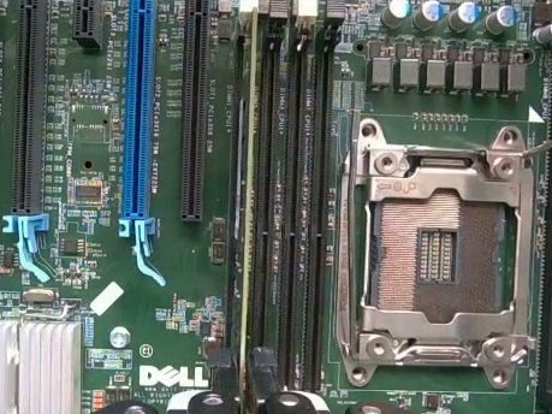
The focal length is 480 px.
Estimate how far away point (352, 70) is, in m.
0.182
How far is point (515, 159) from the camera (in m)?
0.180
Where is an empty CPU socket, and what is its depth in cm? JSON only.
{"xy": [437, 252], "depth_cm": 18.2}
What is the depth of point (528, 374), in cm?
18.5
